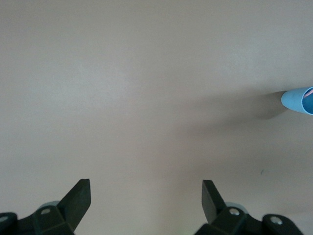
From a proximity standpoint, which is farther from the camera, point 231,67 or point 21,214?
point 21,214

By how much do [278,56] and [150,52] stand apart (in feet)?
1.304

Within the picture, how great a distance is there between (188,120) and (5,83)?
0.591m

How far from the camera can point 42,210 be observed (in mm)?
108

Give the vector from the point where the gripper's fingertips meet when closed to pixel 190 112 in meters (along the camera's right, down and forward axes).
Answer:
(0.114, -0.084, 0.444)

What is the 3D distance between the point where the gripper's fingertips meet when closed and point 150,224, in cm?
58.8

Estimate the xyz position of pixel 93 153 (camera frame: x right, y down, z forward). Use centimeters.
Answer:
(-21.5, 11.0, 62.7)

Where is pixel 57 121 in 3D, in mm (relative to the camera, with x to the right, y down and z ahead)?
(-328, 7, 611)

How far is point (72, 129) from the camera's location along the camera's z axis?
2.018 ft

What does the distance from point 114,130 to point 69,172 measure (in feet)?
0.704

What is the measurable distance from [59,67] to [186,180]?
547 millimetres

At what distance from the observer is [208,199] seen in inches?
5.09

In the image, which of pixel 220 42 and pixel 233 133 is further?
pixel 233 133

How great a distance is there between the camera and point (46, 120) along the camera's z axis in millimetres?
610

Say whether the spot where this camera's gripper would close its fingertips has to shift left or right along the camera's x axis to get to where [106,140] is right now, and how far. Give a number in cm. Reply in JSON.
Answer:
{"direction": "left", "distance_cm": 15.7}

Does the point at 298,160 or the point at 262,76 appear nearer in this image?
the point at 262,76

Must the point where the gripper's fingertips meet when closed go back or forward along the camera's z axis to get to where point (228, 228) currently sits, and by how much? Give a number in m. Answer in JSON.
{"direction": "back", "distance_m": 0.071}

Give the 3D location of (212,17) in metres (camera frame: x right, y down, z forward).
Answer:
(0.164, -0.307, 0.565)

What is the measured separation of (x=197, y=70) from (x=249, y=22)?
208 millimetres

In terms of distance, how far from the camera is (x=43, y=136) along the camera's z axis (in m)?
0.618

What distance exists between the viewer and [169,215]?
26.02 inches

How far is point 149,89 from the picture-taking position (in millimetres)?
597

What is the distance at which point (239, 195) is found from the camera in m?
0.651

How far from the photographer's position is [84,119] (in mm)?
610

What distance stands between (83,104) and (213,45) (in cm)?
44.5
